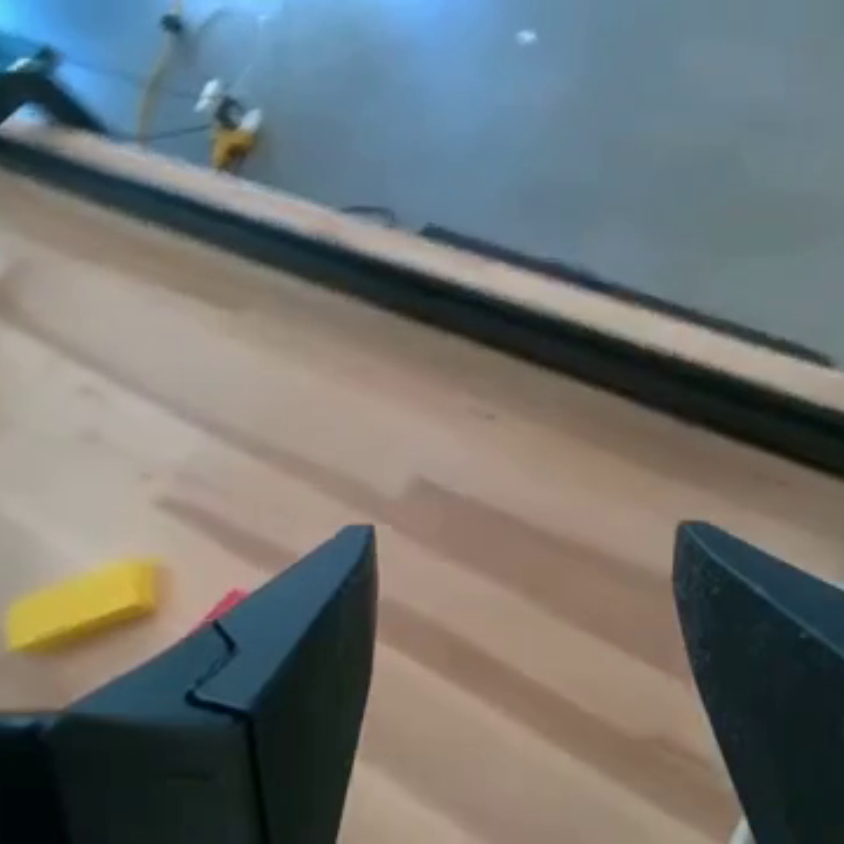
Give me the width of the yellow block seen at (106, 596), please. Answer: 1.1 inches
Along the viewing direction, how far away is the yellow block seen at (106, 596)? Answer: 14.0 inches
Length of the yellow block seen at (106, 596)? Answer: 3.0 inches
